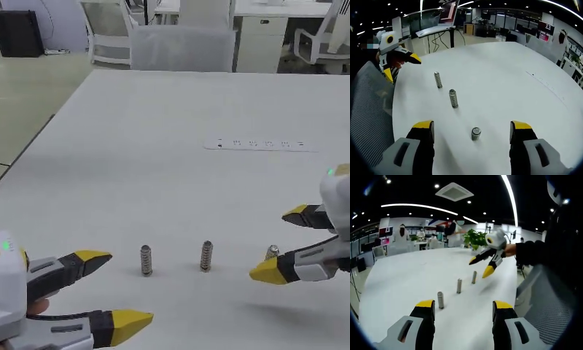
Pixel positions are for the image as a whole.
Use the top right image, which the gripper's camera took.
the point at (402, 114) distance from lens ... 8 inches
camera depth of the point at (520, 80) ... 12 inches
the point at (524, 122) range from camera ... 7 inches
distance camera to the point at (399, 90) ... 10 inches
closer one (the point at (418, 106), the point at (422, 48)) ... the point at (418, 106)
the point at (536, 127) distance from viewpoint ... 6 inches
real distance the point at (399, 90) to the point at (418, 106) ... 5 inches
